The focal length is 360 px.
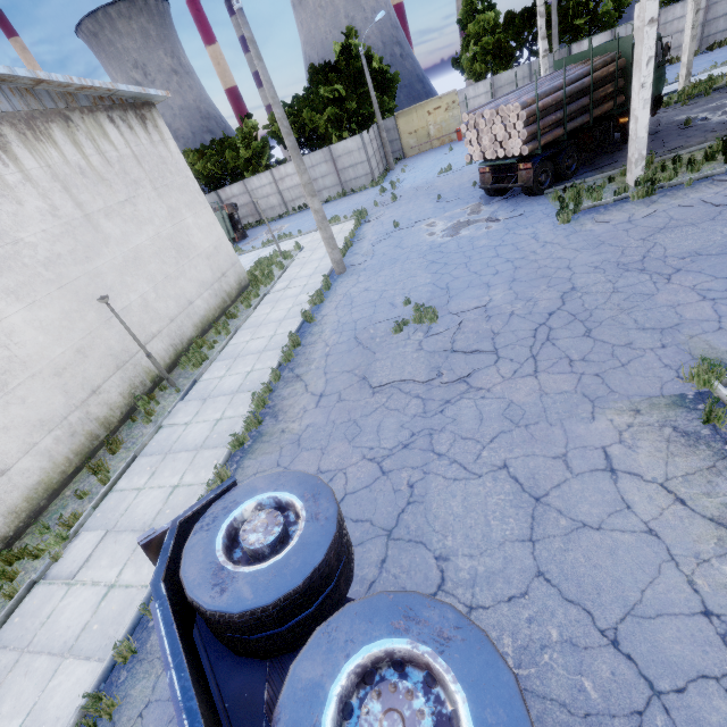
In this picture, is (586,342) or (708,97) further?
(708,97)

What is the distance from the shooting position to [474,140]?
593 inches

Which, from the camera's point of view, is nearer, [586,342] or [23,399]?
[586,342]

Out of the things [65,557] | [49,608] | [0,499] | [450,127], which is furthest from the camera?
[450,127]

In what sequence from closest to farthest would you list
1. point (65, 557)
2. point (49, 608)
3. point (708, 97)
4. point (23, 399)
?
point (49, 608)
point (65, 557)
point (23, 399)
point (708, 97)

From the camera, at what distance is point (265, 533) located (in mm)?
2850

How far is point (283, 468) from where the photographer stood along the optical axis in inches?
285

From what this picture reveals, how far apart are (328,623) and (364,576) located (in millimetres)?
3185

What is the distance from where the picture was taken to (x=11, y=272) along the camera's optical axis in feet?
29.4

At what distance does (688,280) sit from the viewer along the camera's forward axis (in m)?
7.71

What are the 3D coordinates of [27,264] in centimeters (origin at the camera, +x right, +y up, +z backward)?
(-861, 255, -932)

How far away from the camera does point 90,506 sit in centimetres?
811

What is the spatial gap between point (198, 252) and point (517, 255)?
1245cm

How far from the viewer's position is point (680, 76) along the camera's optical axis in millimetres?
20234

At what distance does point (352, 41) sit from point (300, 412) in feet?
136

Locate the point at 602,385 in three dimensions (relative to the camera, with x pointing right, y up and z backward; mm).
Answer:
(4124, -382, -6270)

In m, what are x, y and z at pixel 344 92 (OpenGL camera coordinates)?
(-1.52, 21.95, -29.45)

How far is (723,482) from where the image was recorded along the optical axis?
4.50 meters

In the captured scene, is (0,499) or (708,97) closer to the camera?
(0,499)

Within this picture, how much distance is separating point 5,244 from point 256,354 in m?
6.59

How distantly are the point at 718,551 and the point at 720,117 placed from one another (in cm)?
1990

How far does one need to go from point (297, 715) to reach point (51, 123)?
15018mm

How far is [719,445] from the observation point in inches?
191
